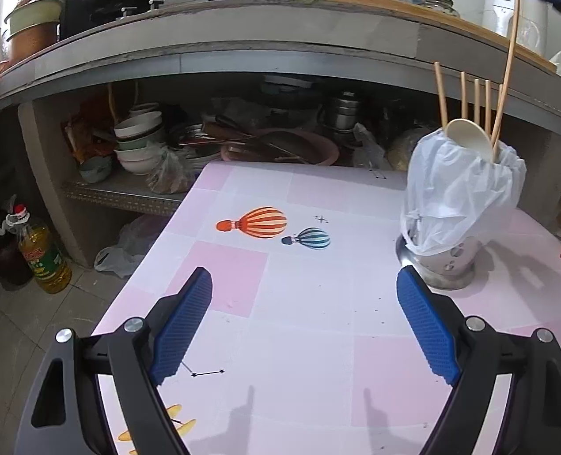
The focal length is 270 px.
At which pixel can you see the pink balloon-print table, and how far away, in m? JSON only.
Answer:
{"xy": [304, 316], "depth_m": 0.261}

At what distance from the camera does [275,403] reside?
18.9cm

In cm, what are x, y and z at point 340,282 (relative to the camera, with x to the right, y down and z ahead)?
(6.6, 6.3, 29.6)

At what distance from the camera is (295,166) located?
477 mm

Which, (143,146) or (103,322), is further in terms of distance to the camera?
(143,146)

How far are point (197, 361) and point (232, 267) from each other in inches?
4.84

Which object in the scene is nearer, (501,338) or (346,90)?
(501,338)

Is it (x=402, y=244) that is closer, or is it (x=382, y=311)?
(x=382, y=311)

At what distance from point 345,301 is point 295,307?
5.3 centimetres

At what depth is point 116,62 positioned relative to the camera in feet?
1.203

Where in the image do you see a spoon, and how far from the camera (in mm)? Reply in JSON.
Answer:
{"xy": [469, 138], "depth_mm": 196}

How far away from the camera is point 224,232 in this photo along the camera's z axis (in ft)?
1.169

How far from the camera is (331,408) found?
184 mm

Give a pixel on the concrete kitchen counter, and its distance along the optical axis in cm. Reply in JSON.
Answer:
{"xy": [259, 47], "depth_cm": 31.6}

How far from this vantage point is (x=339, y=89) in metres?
0.755

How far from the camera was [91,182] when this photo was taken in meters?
0.653

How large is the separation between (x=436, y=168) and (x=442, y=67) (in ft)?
0.627

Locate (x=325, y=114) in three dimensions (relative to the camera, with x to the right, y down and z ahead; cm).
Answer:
(14.0, -35.9, 80.5)

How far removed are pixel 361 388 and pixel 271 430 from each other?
0.278 feet

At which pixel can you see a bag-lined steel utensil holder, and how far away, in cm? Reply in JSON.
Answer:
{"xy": [449, 259], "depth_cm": 26.4}

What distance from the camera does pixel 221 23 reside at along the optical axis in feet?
0.973
